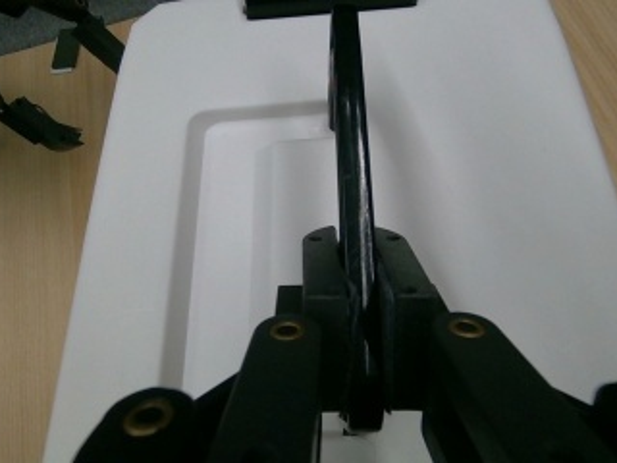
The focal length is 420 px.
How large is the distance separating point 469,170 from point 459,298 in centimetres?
5.8

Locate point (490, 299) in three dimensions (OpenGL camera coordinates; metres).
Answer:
(0.072, -0.027, -0.163)

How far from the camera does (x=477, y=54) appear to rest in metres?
0.206

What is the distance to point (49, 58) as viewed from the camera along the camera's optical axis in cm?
38.5

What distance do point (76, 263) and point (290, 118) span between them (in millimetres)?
202

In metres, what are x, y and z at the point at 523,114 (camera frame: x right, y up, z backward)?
(0.099, 0.053, -0.189)

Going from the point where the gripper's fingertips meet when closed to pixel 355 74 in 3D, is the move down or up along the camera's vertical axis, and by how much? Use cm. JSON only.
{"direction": "up", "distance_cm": 4.9}

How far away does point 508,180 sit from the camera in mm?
180

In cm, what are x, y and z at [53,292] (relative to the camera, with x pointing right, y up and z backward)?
(-18.3, -4.4, -30.1)

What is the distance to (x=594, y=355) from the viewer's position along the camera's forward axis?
14.2 cm

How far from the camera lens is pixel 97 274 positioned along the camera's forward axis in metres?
0.189

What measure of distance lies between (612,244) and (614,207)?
1.6 cm

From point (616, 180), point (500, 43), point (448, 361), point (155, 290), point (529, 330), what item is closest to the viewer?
point (448, 361)

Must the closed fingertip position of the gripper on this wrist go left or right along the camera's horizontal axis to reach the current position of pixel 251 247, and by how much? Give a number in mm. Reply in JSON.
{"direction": "left", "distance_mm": 36}

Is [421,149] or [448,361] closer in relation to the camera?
[448,361]

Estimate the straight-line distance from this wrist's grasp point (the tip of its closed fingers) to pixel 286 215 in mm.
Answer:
80

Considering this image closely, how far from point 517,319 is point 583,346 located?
0.023 metres

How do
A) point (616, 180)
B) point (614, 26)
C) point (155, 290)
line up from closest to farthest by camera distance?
point (155, 290) → point (616, 180) → point (614, 26)

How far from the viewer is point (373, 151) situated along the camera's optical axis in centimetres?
19.8

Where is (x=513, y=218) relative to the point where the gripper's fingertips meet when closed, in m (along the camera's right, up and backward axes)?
(0.075, 0.012, -0.061)

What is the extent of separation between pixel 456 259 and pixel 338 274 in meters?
0.102

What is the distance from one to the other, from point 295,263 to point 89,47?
0.228 meters

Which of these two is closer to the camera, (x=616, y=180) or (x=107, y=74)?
(x=616, y=180)

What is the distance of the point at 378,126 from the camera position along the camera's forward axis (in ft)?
0.663

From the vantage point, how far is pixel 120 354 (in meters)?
0.174

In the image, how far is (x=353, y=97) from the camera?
0.352 ft

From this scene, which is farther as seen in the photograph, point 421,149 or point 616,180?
point 616,180
